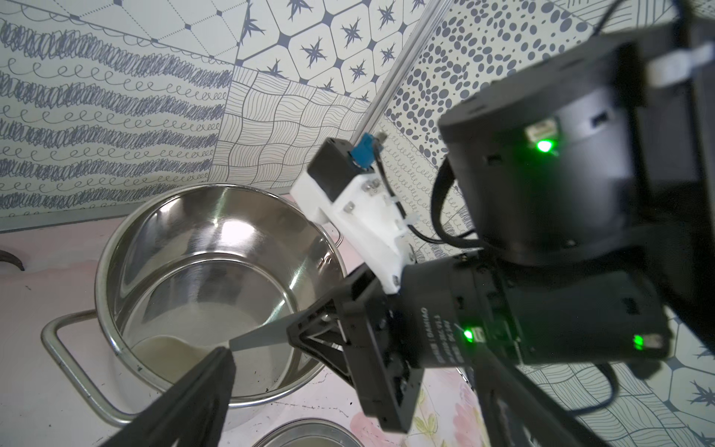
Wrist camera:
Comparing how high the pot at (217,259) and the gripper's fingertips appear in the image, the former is higher.
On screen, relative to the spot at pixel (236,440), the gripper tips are higher.
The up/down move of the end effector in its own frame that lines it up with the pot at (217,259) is 17.4 cm down.
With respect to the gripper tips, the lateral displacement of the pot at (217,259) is 23.9 cm left.
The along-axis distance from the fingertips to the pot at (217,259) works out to 30.1 cm.
